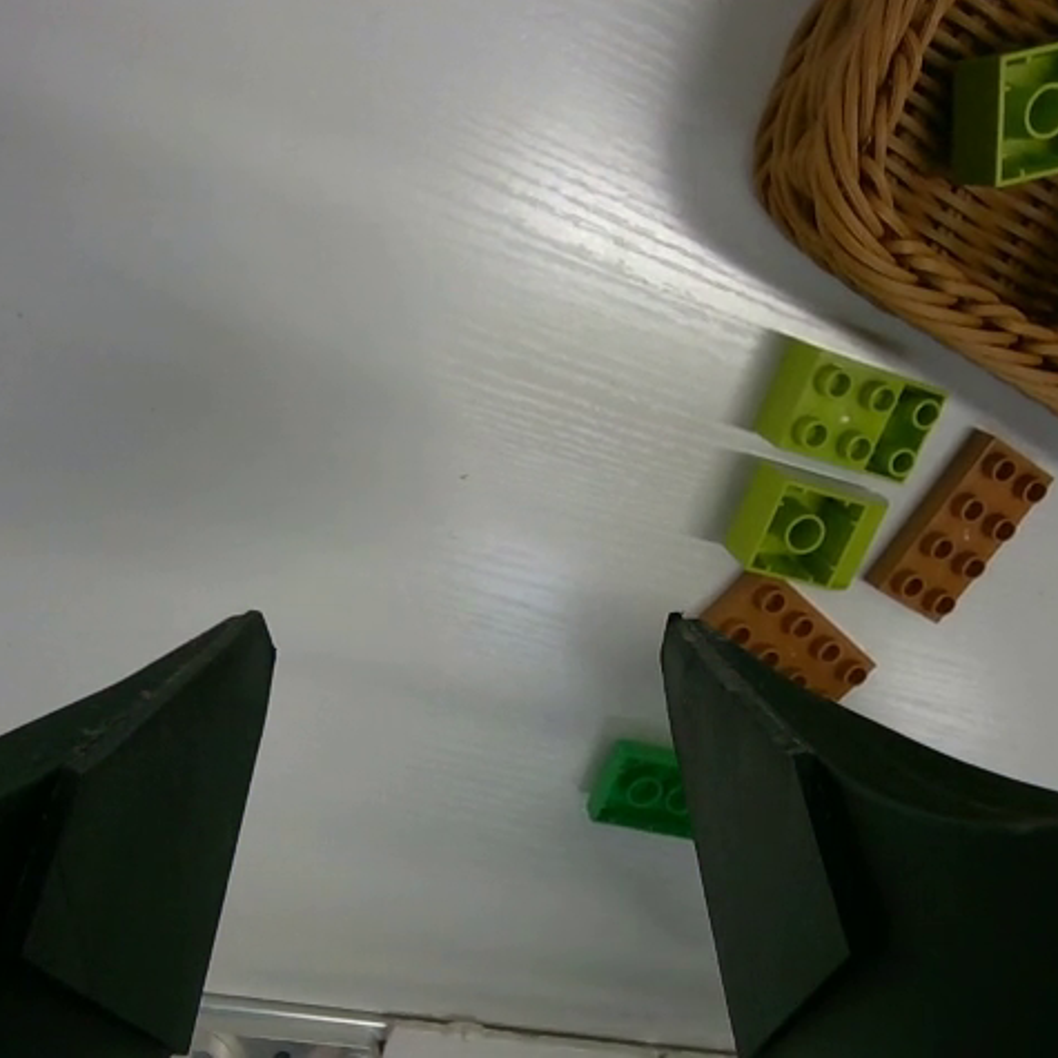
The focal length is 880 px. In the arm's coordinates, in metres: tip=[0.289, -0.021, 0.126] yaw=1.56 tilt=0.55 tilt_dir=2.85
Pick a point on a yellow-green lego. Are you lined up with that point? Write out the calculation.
Yellow-green lego: at (802, 529)
Where the gripper would land: (409, 449)
Gap right in the picture ≈ 0.123 m
Gap up in the picture ≈ -0.029 m
Picture right, in the arm's axes = (cos(yaw), sin(yaw)) = (cos(1.56), sin(1.56)) = (0.011, 1.000)
Picture up, in the arm's axes = (-sin(yaw), cos(yaw)) = (-1.000, 0.011)
Move = gap right · picture right + gap up · picture up = 0.123 · (0.011, 1.000) + (-0.029) · (-1.000, 0.011) = (0.030, 0.123) m
New position = tip + move = (0.289, -0.021) + (0.030, 0.123) = (0.319, 0.102) m
Distance to move = √(0.030² + 0.123²) = 0.127 m
Lined up (within 0.02 m)? 0.127 ≥ 0.02, so no
